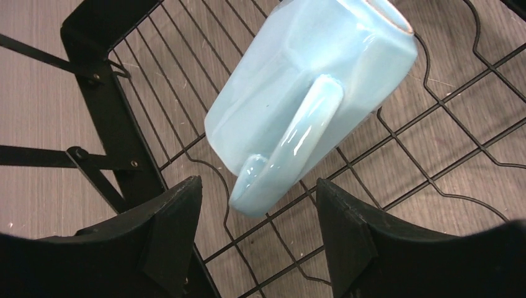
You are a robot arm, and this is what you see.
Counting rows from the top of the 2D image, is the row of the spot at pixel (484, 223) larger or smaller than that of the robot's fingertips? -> larger
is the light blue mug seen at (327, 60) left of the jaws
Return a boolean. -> false
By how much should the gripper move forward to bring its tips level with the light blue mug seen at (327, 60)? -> 0.02 m
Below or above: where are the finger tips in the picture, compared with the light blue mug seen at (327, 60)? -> below
